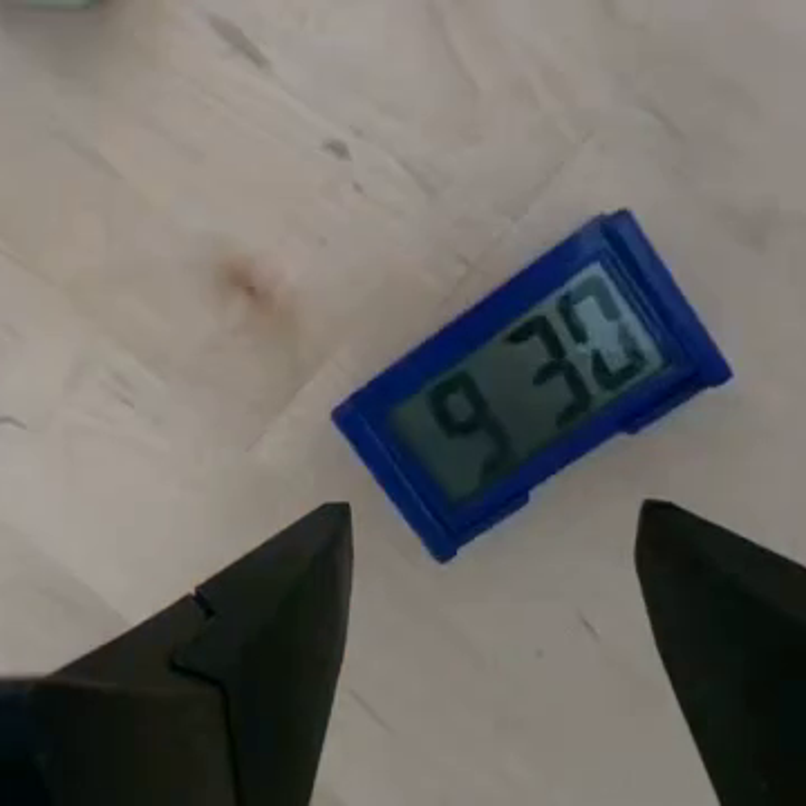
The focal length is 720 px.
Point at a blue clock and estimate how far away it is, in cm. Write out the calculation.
Pixel: (533, 415)
Edge pixels: (377, 482), (676, 289)
Apparent size = √((676 − 377)² + (482 − 289)²) = 356 px
Physical size ≈ 6.7 cm
Distance from the camera = focal length × physical size / apparent size = 720 × 6.7 / 356 = 13.6 cm
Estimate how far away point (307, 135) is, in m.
0.137
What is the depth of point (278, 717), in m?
0.070
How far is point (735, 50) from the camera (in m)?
0.129
